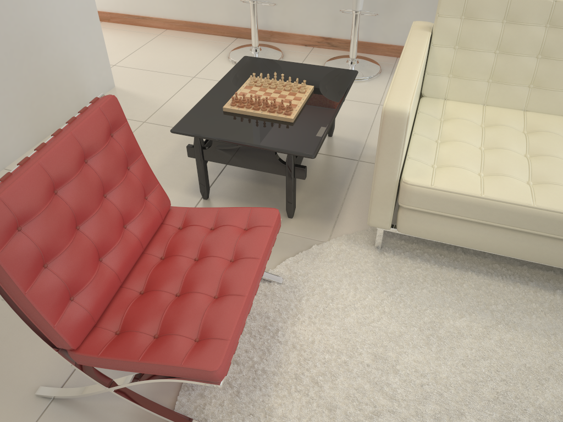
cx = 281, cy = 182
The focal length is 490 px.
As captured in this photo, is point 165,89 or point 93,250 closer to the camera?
point 93,250

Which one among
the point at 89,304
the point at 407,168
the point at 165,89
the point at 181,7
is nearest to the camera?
the point at 89,304

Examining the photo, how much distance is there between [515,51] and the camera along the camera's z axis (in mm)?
2232

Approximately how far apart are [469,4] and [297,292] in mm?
1512

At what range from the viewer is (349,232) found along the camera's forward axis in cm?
230

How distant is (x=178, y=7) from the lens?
4313 millimetres

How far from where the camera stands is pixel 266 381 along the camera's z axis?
1.69m

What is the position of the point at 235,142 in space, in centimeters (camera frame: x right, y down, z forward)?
(-21, -18, 216)

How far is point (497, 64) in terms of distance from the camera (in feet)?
7.46

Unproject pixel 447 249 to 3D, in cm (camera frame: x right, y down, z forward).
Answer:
(75, 30, 220)

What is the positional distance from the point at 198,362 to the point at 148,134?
196 centimetres

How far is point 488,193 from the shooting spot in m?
1.82

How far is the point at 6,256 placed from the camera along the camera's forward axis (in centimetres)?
125

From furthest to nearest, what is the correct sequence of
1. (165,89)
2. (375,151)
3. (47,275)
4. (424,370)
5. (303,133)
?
(165,89) > (375,151) > (303,133) > (424,370) > (47,275)

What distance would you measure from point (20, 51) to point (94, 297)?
1.83m

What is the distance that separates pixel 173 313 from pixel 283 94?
1.34 meters

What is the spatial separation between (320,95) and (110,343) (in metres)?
1.57

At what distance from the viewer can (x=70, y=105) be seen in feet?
10.3

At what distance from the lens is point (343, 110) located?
3.23 m

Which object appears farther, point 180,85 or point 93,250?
point 180,85

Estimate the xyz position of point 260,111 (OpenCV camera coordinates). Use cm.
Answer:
(-10, -34, 233)

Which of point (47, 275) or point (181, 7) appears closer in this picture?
point (47, 275)

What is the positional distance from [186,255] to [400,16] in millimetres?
2833
